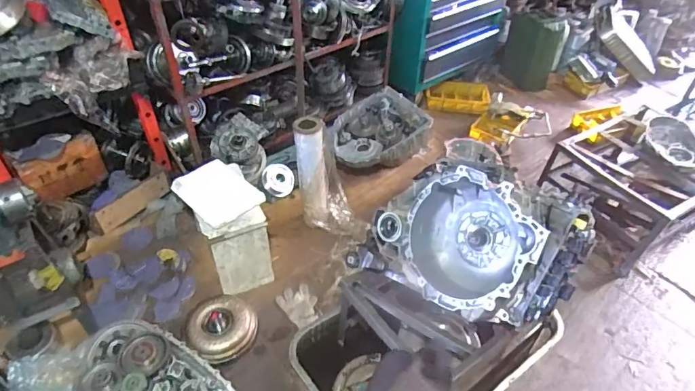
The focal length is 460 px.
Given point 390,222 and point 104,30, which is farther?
point 104,30

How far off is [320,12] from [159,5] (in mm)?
720

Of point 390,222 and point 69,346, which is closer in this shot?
point 390,222

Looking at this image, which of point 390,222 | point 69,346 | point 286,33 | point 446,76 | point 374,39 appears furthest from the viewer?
point 446,76

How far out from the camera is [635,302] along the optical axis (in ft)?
5.532

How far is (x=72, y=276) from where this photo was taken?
155.5 centimetres

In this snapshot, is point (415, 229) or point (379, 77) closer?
point (415, 229)

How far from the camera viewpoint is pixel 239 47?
195.3 centimetres

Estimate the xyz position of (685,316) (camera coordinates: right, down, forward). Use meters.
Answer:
(1.196, 0.428, 1.642)

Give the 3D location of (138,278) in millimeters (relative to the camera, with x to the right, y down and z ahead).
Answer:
(-823, 327, 1825)

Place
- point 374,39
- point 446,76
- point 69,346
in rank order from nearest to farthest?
1. point 69,346
2. point 374,39
3. point 446,76

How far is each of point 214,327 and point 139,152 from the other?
93.5 centimetres

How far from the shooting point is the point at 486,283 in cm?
122.9

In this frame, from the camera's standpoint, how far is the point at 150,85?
6.424 ft

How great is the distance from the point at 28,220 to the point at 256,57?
1053mm

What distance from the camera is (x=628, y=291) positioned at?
5.609 feet

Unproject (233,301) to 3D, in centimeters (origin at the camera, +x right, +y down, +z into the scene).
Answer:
(-39.8, 36.7, 161.5)

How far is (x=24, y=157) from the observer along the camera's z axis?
6.128 feet

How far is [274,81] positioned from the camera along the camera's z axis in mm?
2262

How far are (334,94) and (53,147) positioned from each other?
4.130ft

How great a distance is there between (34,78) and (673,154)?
2.398 m

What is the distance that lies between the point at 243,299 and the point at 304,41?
116.4cm

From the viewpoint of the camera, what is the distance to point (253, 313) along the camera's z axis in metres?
1.590
